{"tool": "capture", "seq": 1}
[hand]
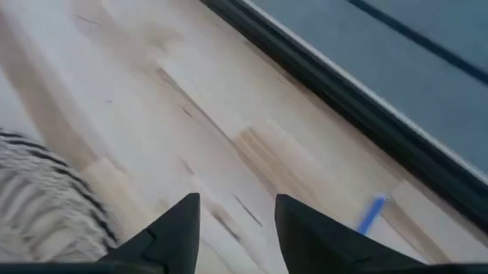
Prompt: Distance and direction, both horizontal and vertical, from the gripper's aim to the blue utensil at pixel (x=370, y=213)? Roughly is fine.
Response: The offset is 11 cm right and 6 cm down.

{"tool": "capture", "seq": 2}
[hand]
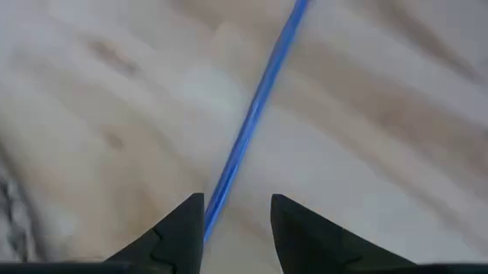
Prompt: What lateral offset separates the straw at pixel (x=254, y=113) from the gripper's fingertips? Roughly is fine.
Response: Just about 1 cm right.

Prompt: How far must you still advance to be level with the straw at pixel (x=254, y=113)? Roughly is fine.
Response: 4 cm along the approach axis.

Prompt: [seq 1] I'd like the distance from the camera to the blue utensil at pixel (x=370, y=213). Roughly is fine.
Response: Approximately 21 cm.

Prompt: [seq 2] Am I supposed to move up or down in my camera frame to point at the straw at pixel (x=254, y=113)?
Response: The answer is up.

